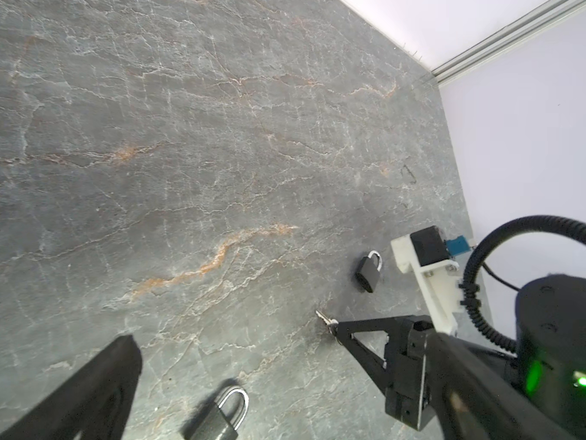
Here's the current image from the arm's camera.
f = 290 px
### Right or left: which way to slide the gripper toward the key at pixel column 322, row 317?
right

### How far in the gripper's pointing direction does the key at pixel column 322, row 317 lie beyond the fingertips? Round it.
16 centimetres

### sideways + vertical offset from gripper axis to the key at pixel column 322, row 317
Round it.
right by 5 centimetres, down by 17 centimetres

